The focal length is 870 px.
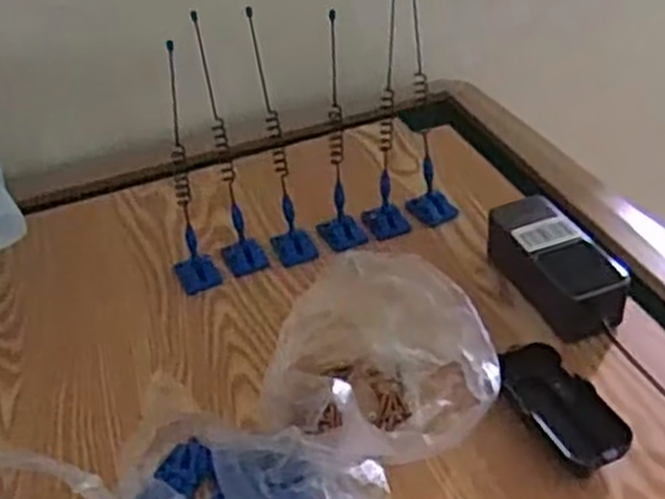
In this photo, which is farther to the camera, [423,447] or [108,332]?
[108,332]

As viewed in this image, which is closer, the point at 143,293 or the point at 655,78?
the point at 143,293

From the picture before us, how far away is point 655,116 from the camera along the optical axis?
1446 mm

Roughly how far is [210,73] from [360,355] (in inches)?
10.35

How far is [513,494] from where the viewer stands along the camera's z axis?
57.9 centimetres

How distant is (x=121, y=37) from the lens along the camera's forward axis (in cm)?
88.8

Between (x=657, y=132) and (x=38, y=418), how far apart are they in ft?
3.758

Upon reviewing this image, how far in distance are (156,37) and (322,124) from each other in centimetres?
24.9

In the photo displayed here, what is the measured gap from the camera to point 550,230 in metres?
0.719

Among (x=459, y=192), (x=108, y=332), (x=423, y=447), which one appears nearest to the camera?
(x=423, y=447)

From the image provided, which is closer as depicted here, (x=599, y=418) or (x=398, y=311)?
(x=599, y=418)

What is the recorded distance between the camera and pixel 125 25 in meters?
0.886

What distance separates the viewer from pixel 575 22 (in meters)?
1.421

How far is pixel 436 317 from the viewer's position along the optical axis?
2.104 feet

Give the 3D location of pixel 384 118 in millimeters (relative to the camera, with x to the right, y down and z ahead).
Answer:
(45, -116, 768)

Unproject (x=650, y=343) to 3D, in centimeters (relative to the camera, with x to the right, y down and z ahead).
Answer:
(24.7, 7.3, 68.3)

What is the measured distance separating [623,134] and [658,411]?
943 millimetres

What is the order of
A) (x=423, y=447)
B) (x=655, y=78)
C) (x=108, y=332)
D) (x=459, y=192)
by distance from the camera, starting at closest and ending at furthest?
(x=423, y=447) < (x=108, y=332) < (x=459, y=192) < (x=655, y=78)

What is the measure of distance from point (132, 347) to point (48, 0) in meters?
0.377

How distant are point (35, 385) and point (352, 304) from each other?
267 mm

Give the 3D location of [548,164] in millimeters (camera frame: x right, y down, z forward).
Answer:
(222, -88, 899)

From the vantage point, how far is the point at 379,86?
0.745 metres

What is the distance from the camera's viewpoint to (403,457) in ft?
1.934
